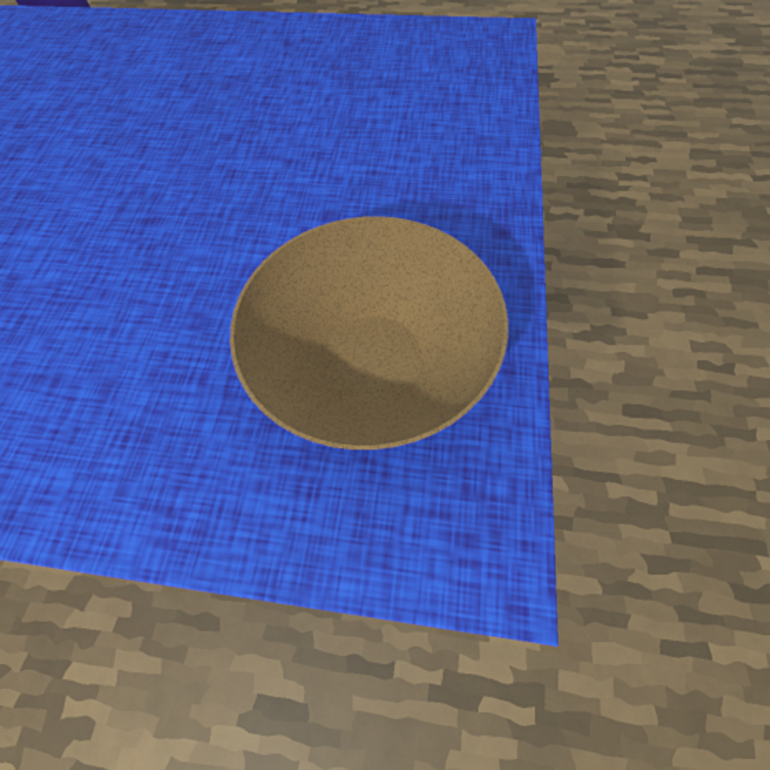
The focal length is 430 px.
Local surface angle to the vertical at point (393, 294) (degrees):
51
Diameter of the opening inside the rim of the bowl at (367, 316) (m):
0.225
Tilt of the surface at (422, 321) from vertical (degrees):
52
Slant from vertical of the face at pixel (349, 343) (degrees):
90
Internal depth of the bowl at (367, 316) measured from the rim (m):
0.068
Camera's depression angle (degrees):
64
